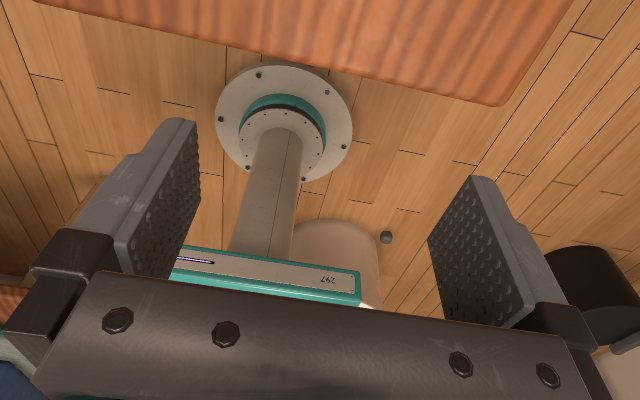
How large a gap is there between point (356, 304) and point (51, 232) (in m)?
1.989

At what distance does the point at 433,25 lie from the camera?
0.390 m

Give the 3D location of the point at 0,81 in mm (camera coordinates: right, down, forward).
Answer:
(-1208, -448, 1311)

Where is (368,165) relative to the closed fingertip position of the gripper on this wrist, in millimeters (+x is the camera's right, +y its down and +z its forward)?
(210, -147, 1388)

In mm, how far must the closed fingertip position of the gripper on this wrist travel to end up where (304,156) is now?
1206

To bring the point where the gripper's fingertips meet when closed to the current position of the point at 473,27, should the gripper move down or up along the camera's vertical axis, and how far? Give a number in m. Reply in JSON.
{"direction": "up", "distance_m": 0.189}

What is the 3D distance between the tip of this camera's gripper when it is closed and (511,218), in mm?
62

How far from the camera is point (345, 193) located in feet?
5.387

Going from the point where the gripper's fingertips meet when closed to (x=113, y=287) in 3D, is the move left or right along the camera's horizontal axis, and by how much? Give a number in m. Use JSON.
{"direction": "left", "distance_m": 0.039}

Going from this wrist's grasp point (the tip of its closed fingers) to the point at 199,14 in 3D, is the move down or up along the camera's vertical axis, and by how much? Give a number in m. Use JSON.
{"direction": "up", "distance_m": 0.205}

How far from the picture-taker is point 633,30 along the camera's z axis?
109.8cm

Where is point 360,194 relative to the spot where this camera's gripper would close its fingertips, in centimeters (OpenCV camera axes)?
(18.9, -2.1, 151.1)

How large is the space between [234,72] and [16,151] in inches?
43.82

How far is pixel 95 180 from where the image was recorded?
165.0 cm

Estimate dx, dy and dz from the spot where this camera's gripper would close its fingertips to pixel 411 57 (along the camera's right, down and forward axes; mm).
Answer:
(107, -166, 284)

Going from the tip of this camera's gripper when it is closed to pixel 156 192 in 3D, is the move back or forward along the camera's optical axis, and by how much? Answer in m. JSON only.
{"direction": "back", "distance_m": 0.043}

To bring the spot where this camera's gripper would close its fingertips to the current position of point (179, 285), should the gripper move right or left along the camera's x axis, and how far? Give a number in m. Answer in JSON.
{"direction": "left", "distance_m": 0.029}

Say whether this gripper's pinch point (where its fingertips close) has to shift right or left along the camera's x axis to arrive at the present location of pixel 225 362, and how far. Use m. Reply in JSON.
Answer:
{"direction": "left", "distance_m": 0.018}

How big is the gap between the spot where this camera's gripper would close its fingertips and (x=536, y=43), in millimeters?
404

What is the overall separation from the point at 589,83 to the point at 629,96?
0.564 ft
